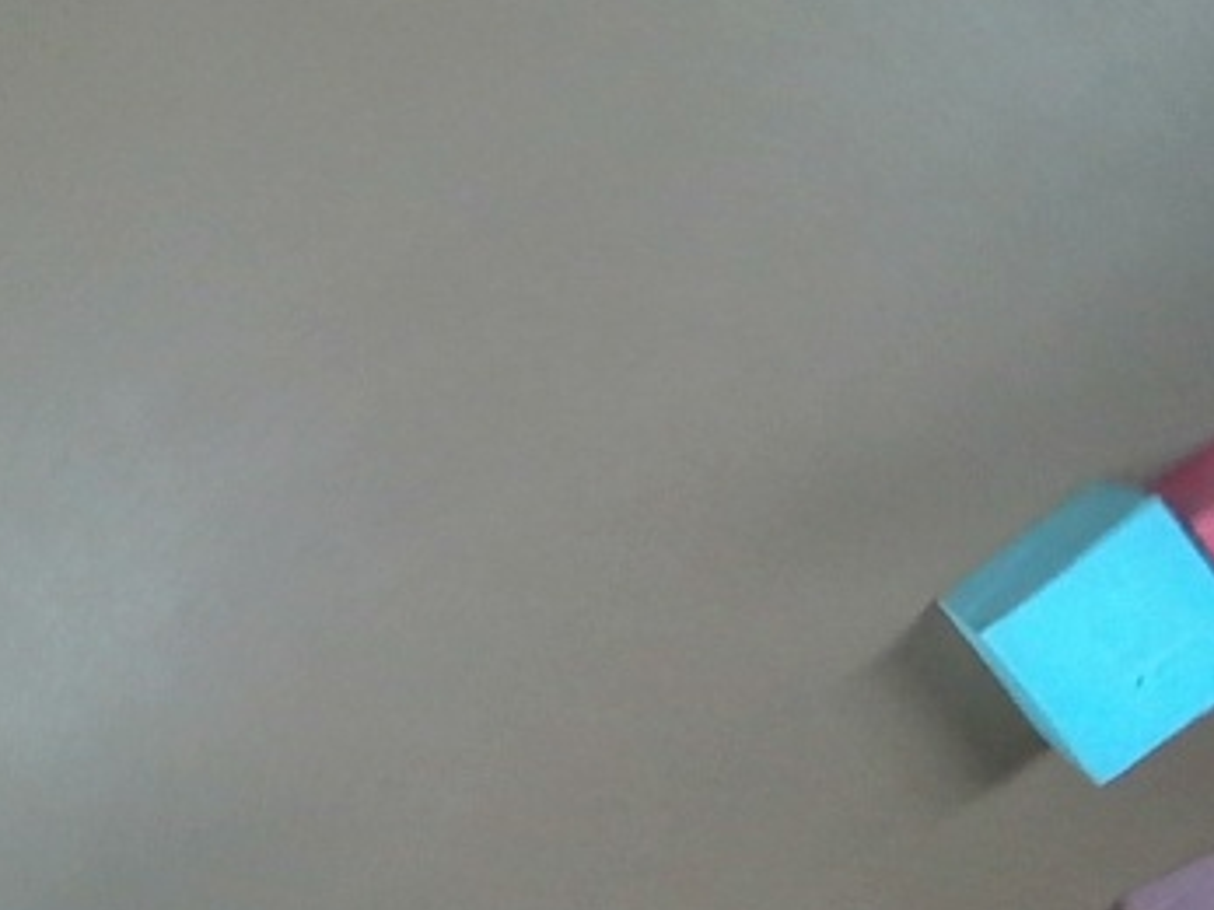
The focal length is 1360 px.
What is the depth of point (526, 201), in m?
0.446
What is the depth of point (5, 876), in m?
0.503
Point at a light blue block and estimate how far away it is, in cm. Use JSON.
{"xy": [1110, 635], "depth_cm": 38.4}
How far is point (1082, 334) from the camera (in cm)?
42.9
